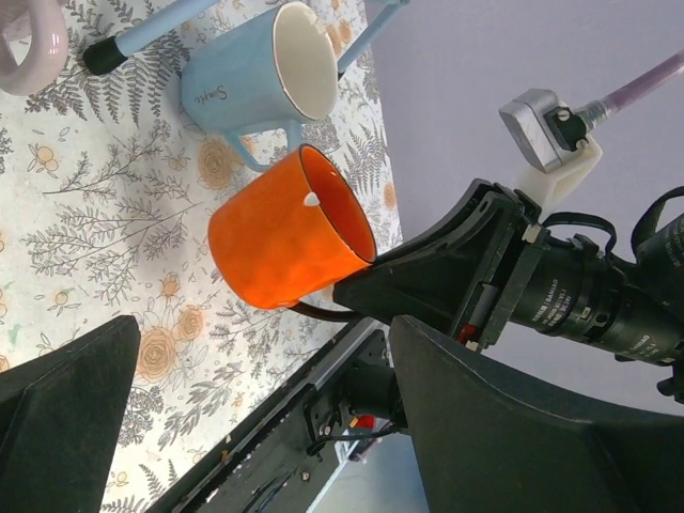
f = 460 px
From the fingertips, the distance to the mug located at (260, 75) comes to 22.1cm.
